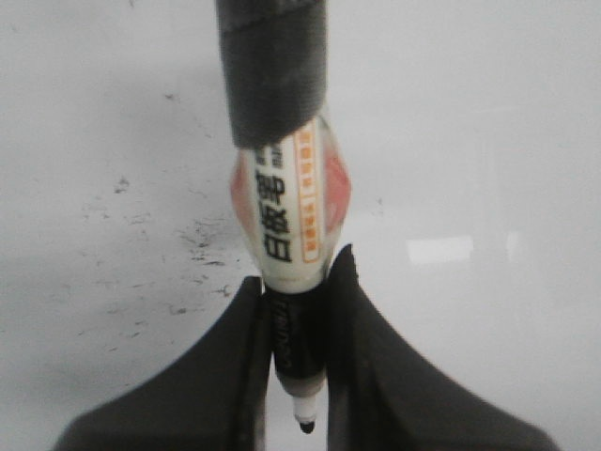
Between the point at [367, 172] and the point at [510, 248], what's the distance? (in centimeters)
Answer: ~7.8 cm
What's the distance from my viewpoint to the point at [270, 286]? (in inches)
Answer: Roughly 4.5 in.
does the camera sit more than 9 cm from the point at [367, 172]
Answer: Yes.
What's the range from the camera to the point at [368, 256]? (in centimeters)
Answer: The depth is 20.2 cm.
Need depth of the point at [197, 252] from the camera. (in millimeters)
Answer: Estimated at 195 mm.
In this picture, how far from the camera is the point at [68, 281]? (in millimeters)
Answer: It's roughly 198 mm from the lens.
